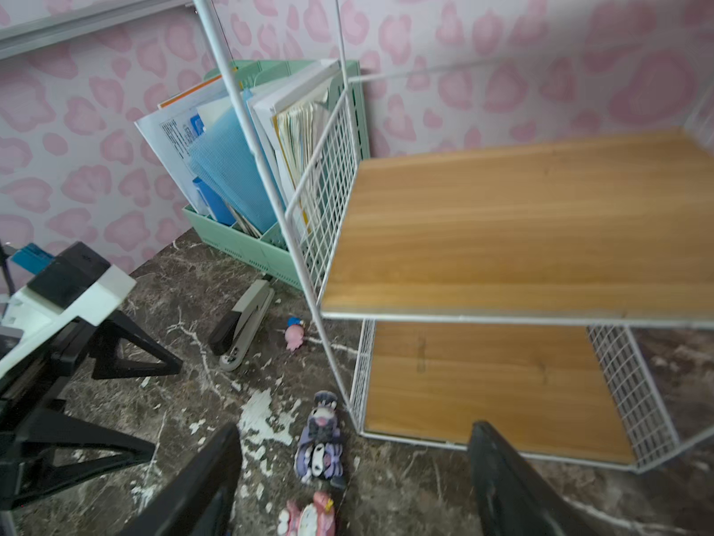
### What are the components, in metres, of the vector that starts at the fingertips and ends at the pink hooded figurine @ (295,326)? Use camera axes x right, y down, z forward.
[-0.092, 0.035, 0.381]

### Relative to the point where the closed fingertips meet, find the position of the pink toy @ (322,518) along the camera axes x right, y down, z forward. Give the answer in metres.
[-0.032, 0.184, 0.207]

